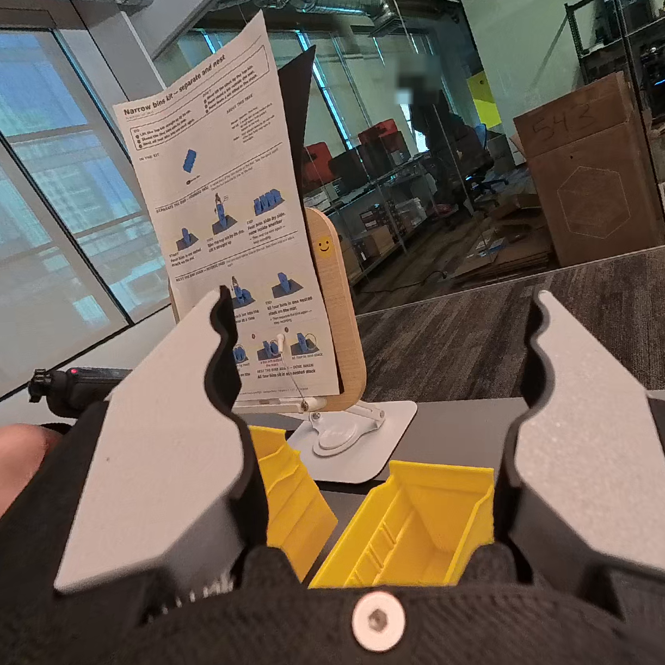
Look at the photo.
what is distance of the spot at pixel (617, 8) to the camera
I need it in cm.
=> roughly 412.1 cm
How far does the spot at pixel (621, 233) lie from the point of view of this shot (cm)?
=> roughly 227.6 cm
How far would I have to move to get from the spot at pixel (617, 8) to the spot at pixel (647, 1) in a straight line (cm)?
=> roughly 29.0 cm
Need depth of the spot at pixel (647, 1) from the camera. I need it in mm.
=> roughly 4016 mm
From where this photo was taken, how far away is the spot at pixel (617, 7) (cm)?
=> roughly 411.6 cm
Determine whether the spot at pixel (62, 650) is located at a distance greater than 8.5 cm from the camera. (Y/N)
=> N
